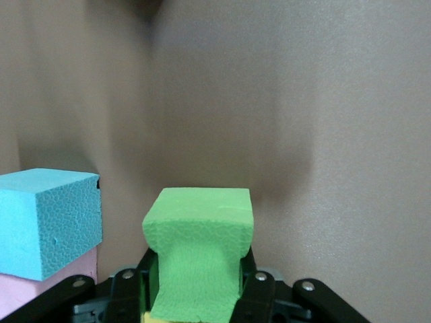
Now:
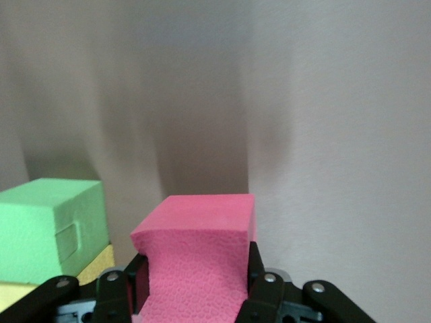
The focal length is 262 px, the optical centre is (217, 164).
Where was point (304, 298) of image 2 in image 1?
on the gripper
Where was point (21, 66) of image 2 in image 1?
[153, 61]
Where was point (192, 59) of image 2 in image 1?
[373, 63]
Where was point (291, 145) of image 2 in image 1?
out of view
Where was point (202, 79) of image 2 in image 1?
[382, 88]
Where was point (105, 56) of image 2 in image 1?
[258, 54]
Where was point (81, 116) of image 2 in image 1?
[216, 121]
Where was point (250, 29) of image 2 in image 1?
out of view
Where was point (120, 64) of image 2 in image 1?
[277, 64]
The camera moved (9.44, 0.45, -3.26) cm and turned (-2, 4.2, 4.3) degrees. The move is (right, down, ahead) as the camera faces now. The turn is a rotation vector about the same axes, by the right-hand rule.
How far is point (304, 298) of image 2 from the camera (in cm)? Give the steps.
Same point in image 1: it moves with the camera, so can't triangulate
Depth by eye ≈ 10.8 cm
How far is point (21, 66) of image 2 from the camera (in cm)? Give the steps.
Same point in image 1: (153, 61)
Lens distortion: small
Corrected for the turn = (153, 61) rotated by (2, -4.2, -4.3) degrees = (123, 54)
Disparity in x = 123 - 21 = 102 px
Pixels from centre = 123 - 217 = -94 px
Depth = (focal length × move right - pixels from centre × move ahead) / disparity = (262 × 9.44 - (-94) × (-3.26)) / 102 = (2473.28 - 306.44) / 102 = 2166.84 / 102 = 21.2 cm
